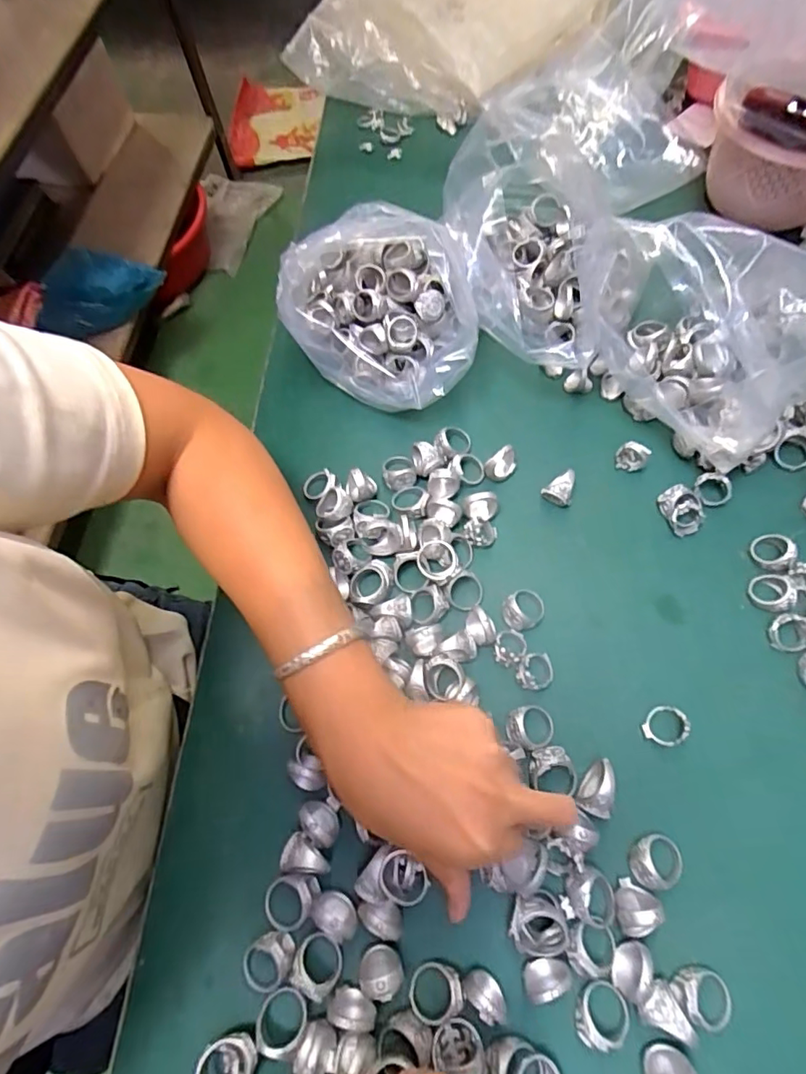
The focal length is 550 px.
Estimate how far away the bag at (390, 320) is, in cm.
42.5
